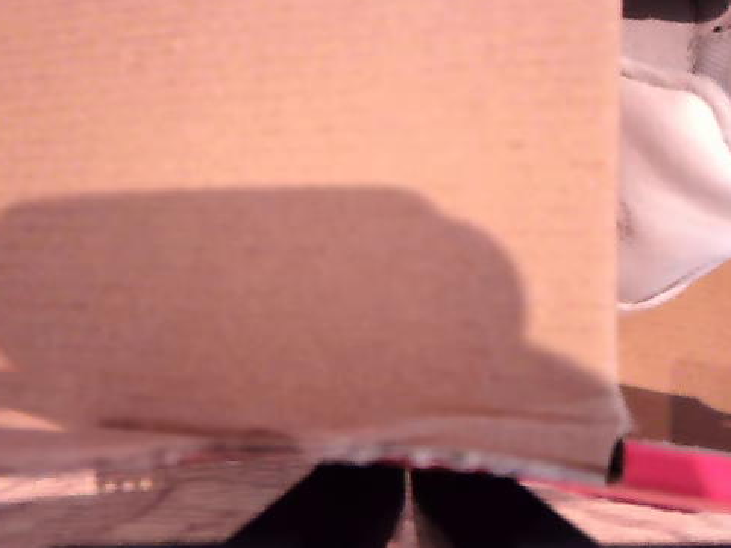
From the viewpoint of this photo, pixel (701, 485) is 10.0 cm away.
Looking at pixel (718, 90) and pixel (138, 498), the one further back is pixel (138, 498).
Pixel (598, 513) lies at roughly 21.4 cm from the camera.
